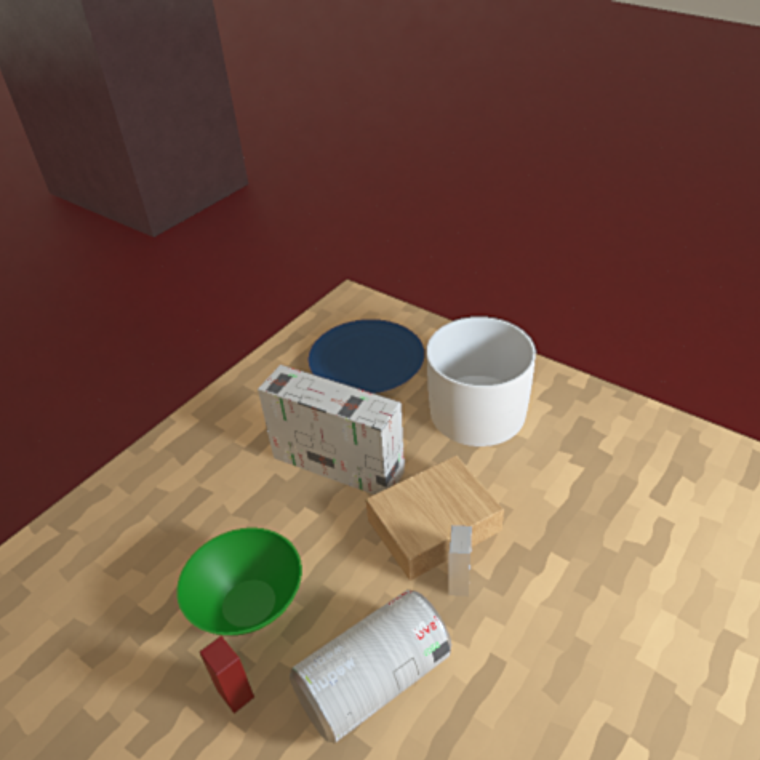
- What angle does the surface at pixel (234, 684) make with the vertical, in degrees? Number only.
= 0
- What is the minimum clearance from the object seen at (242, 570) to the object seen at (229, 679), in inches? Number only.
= 0.5
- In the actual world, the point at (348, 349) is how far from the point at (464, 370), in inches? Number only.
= 6.4
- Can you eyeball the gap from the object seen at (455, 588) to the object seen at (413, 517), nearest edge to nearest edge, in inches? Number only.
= 0.4
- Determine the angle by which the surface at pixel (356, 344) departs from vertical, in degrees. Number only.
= 88
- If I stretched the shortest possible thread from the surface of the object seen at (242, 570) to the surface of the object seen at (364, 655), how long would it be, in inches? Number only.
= 1.8
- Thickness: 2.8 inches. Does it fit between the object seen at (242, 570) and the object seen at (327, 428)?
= yep
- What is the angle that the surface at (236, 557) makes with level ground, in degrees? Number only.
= 54
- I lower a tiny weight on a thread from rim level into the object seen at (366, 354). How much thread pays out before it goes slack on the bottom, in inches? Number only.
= 0.4
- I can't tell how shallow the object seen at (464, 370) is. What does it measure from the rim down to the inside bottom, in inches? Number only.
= 3.4
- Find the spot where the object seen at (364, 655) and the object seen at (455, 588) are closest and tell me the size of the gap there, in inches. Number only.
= 1.6
